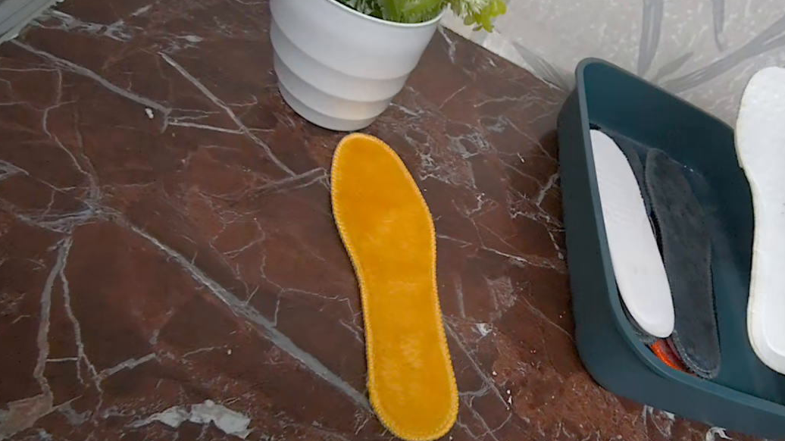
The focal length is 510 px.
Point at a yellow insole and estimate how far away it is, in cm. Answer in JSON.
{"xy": [379, 208], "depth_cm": 39.4}
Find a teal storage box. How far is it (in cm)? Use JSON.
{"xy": [753, 401], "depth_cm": 35.4}
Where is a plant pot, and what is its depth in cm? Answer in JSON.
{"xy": [349, 57], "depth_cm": 35.6}
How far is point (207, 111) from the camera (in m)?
0.382
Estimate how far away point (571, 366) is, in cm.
39.8
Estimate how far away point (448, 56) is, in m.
0.562
